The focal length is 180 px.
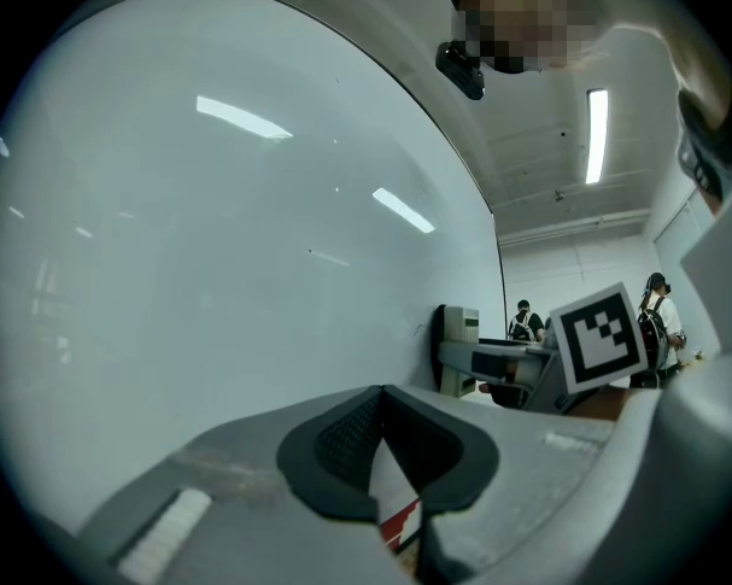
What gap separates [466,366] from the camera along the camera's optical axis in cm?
17.4

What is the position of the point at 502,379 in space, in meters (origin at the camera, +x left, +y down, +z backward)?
(-0.131, 0.086, -0.141)

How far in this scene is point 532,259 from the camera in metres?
2.57

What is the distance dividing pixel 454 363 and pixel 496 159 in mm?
3326

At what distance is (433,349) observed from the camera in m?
0.23

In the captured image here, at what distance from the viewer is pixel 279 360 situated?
4.46 inches

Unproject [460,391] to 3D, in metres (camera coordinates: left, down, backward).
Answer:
(-0.115, 0.123, -0.192)

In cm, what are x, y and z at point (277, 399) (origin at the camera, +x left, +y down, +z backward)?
(6.1, 7.4, -10.9)

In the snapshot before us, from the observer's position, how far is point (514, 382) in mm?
135

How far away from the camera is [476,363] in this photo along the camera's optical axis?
165 mm

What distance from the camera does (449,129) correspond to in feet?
6.14

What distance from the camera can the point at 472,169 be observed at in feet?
7.46

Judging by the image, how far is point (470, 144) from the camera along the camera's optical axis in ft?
6.42
